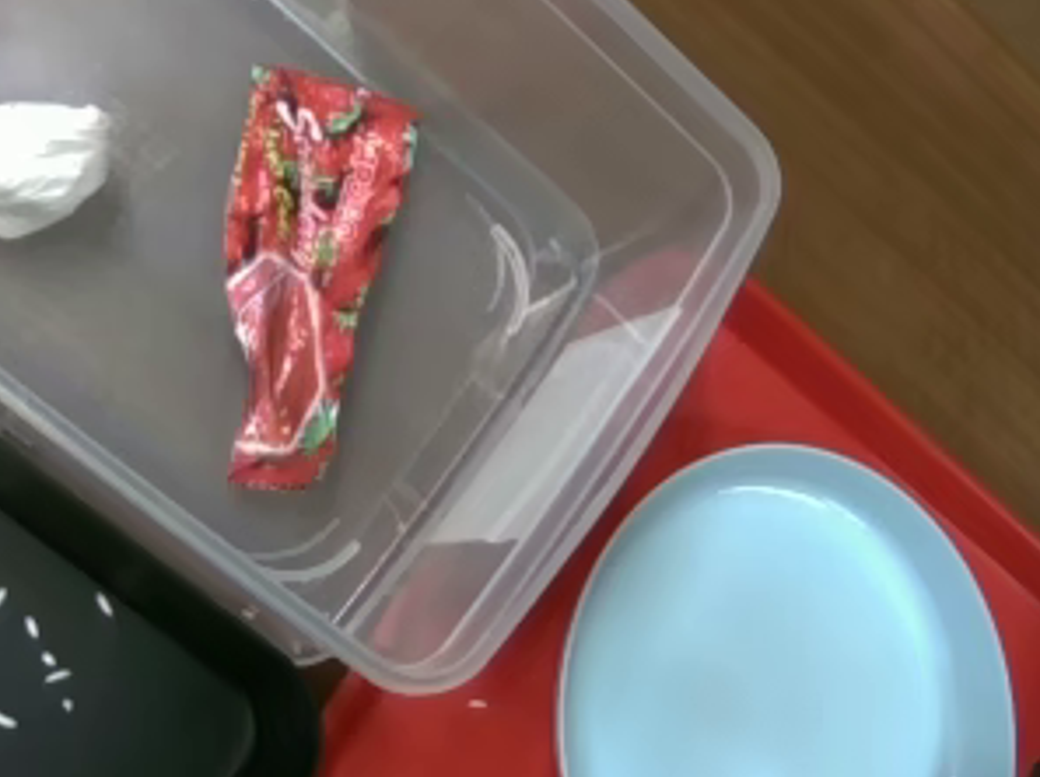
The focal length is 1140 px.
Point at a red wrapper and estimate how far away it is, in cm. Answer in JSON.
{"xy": [330, 138], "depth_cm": 36.3}
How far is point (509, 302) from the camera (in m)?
0.389
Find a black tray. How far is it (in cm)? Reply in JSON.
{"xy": [173, 764], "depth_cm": 31.8}
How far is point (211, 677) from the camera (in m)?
0.327
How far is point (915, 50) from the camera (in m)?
0.497
